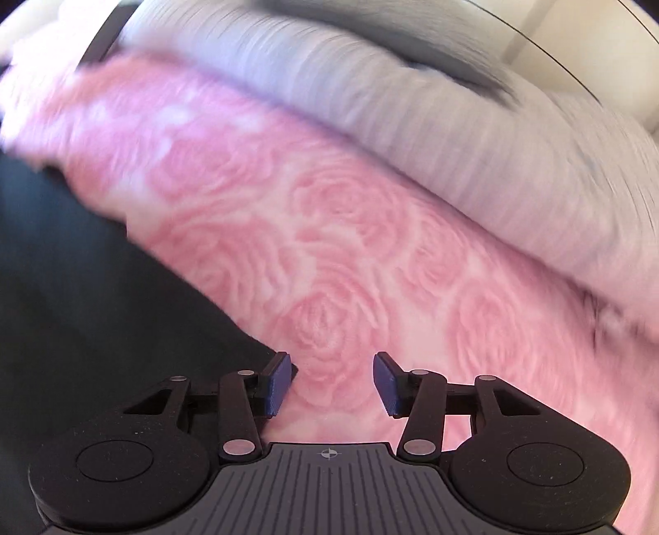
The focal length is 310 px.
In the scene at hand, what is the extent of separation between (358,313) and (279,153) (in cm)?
21.0

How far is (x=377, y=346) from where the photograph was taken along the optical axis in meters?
0.25

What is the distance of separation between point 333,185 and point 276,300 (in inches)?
6.15

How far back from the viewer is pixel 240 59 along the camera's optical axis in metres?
0.30

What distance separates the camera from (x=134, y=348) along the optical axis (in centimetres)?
18.9

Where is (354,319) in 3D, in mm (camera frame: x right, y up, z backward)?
(20, -30, -258)

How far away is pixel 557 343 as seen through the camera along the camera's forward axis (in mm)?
320

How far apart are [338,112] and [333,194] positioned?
9.6 centimetres

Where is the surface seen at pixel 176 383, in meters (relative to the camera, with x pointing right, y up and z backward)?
(-0.048, -0.031, -0.083)

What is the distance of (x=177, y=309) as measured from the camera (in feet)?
0.70

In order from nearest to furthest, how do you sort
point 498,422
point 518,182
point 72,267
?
1. point 498,422
2. point 72,267
3. point 518,182

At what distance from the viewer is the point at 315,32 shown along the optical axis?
0.923 feet

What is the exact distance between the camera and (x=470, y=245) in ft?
1.11

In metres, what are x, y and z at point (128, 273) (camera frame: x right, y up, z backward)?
(-0.166, 0.008, -0.213)

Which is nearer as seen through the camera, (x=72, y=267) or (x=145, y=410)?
(x=145, y=410)

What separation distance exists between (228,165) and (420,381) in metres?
0.30

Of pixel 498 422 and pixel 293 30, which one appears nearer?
pixel 498 422

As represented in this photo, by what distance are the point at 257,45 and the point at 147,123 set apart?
17.4 cm

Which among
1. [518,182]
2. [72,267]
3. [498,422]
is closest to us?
[498,422]

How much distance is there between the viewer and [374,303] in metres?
0.27

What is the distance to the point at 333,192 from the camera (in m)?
0.33

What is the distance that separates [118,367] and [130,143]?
0.27 meters

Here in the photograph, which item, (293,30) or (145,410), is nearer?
(145,410)
